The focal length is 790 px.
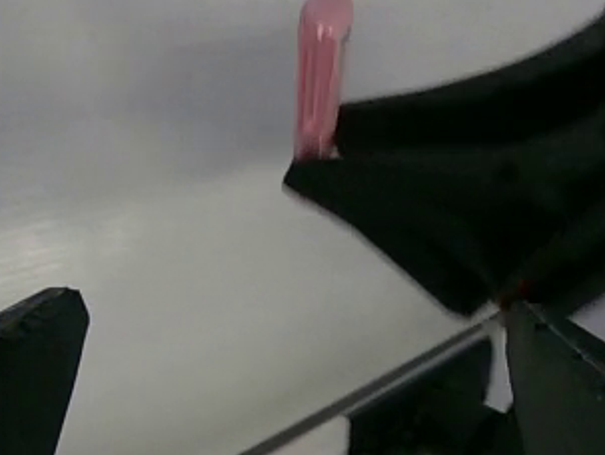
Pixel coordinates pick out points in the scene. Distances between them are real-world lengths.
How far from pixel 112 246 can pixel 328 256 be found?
0.557 feet

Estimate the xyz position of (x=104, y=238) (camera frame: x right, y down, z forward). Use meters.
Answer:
(-0.099, 0.005, 0.395)

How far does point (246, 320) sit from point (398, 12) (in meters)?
0.220

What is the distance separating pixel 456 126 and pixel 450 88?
0.014 meters

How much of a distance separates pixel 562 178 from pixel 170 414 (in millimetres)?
306

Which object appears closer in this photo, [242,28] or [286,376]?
[242,28]

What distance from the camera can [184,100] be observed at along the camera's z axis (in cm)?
40.6

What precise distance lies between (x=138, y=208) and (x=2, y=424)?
29.3 cm

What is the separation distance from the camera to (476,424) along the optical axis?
62.5cm

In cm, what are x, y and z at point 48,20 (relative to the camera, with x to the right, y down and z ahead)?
(-11.0, -9.0, 34.2)

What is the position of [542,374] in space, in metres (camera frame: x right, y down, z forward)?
(0.038, 0.023, 0.123)

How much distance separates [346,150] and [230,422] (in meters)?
0.281

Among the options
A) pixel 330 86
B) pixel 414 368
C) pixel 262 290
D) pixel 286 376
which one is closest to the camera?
pixel 330 86

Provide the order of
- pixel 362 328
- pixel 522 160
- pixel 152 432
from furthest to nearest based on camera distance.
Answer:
1. pixel 362 328
2. pixel 152 432
3. pixel 522 160

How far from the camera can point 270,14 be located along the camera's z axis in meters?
0.430

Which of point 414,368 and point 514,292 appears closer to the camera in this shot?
point 514,292

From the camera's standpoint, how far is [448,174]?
252mm

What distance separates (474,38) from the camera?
57.7cm

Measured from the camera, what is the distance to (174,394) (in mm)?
462

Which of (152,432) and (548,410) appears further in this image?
(152,432)

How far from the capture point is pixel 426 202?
0.261 m

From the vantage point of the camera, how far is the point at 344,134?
0.914 feet

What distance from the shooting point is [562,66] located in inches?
9.80
